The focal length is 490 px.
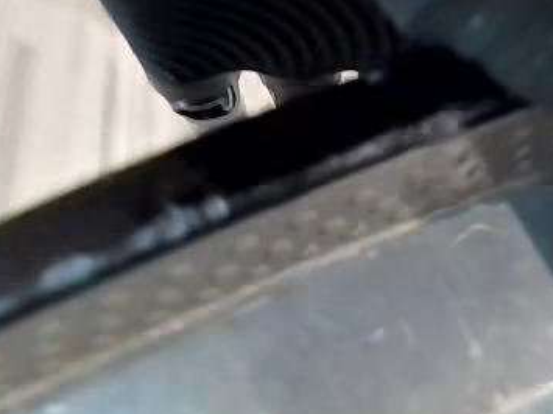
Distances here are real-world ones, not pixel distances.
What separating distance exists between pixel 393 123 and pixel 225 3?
0.098 feet

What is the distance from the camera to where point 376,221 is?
0.222 ft

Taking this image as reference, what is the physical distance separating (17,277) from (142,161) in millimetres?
18

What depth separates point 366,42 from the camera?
0.076m

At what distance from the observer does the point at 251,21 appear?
0.074m

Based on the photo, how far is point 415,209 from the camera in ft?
0.232

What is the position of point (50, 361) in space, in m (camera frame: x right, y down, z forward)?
(-0.030, 0.021, 0.070)

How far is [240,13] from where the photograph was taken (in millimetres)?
73

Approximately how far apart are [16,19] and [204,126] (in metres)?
0.669

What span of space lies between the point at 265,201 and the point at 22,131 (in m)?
0.624

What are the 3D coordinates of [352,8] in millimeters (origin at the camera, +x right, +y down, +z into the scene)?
(11, -28, 74)

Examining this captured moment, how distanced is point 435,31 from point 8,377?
7.5 cm

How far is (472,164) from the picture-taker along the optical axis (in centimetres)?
6.7

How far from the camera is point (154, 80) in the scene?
9.5 centimetres

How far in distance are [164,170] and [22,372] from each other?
0.039m

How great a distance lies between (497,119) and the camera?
6.3 centimetres

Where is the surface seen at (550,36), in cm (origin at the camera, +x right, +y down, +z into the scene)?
(3.4, -2.2, 6.0)

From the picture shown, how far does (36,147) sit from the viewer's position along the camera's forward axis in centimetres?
60.8
